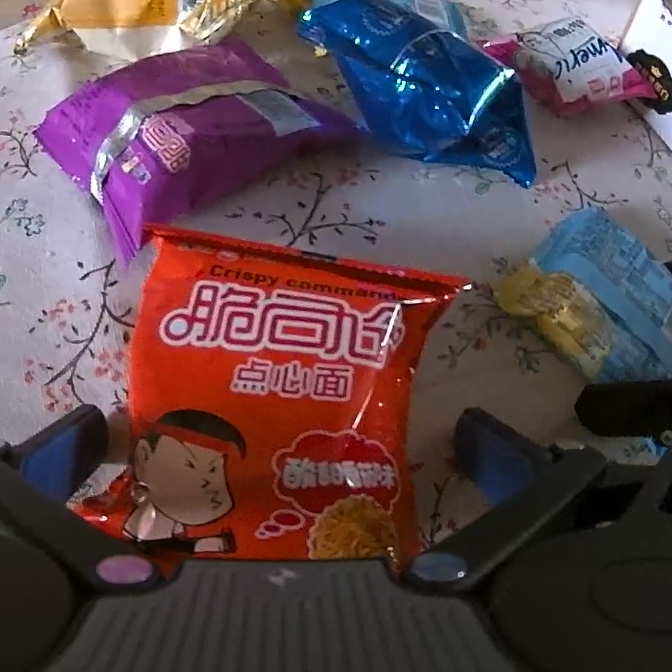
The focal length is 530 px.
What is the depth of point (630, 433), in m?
0.12
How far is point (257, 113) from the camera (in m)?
0.18
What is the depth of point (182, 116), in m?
0.17
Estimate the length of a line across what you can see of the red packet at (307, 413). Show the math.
True size ≈ 7.0 cm
Edges: (128, 382), (406, 431)
Size in the image = √((406 − 128)² + (431 − 382)²) = 282 px
